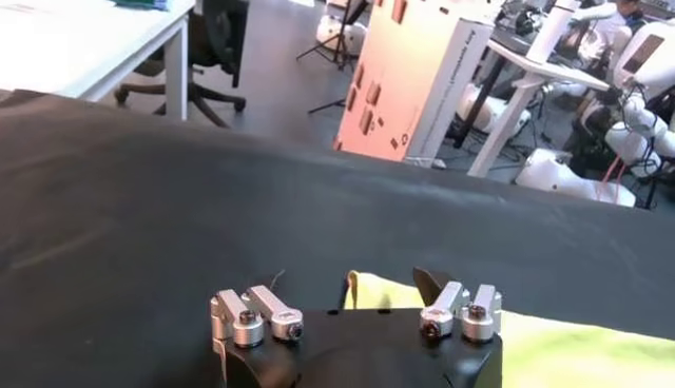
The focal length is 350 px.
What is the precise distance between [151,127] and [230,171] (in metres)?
0.092

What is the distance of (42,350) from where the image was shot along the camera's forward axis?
0.537ft

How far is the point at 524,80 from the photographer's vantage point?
1157mm

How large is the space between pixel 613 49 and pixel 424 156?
1455 mm

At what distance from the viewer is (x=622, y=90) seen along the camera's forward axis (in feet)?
4.432

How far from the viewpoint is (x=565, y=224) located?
15.12 inches

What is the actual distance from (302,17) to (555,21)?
11.862 feet

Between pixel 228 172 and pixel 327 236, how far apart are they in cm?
10.4

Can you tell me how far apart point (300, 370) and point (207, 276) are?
0.109 meters

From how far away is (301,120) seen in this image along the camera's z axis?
2127 mm

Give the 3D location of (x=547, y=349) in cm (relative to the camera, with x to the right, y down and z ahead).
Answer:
(14.8, 10.8, 24.1)

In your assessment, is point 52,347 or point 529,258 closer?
point 52,347

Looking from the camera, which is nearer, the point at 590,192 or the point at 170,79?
the point at 170,79

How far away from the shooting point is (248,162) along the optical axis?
0.316 meters

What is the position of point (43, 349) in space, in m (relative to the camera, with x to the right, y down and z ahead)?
(-0.141, 0.074, 0.164)

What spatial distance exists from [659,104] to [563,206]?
1.746 m

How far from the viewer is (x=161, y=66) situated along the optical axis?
4.729ft

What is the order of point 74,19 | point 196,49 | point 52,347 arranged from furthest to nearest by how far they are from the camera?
1. point 196,49
2. point 74,19
3. point 52,347

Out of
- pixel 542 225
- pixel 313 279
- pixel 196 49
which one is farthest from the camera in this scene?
pixel 196 49

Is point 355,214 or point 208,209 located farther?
point 355,214

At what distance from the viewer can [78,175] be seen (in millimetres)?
252

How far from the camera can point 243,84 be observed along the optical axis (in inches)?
89.73

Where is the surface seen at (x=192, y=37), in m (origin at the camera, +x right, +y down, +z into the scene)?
(-0.585, -0.634, 1.383)
